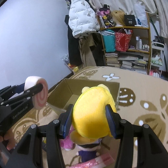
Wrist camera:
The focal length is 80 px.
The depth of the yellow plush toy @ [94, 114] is 3.9in.
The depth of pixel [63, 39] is 46.2in.
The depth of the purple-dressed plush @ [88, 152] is 6.7in.
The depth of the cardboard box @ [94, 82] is 11.9in.
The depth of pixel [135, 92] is 13.0in.
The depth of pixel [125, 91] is 13.7in.
